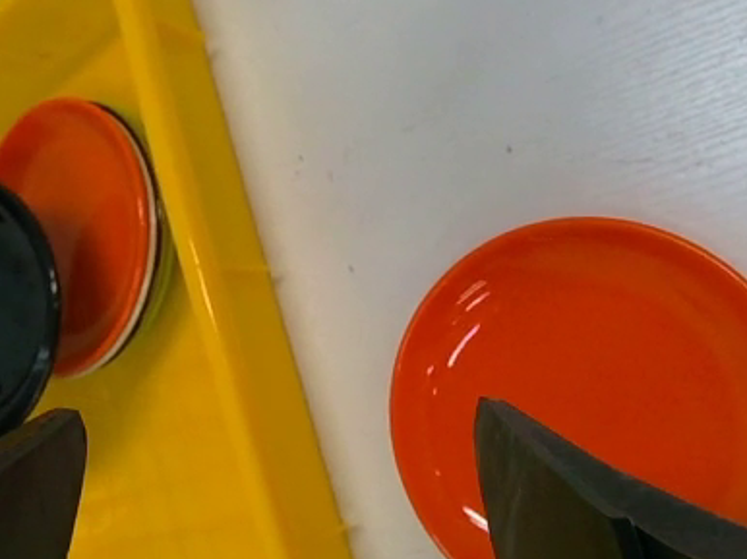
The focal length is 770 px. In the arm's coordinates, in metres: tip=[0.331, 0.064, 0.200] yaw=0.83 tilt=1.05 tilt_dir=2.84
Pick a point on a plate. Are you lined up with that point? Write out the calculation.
Plate: at (626, 337)
Going straight down, the gripper lands at: (569, 381)
Error right in the picture ≈ 0.021 m
Error up in the picture ≈ 0.016 m
Picture right, in the arm's axes = (cos(yaw), sin(yaw)) = (cos(0.83), sin(0.83)) = (0.675, 0.738)
Picture up, in the arm's axes = (-sin(yaw), cos(yaw)) = (-0.738, 0.675)
Move = error right × picture right + error up × picture up = 0.021 × (0.675, 0.738) + 0.016 × (-0.738, 0.675) = (0.002, 0.026) m
Goal = tip + move = (0.331, 0.064) + (0.002, 0.026) = (0.333, 0.090) m
Length of the move = √(0.002² + 0.026²) = 0.026 m
Lined up (within 0.02 m)? 0.026 ≥ 0.02, so no
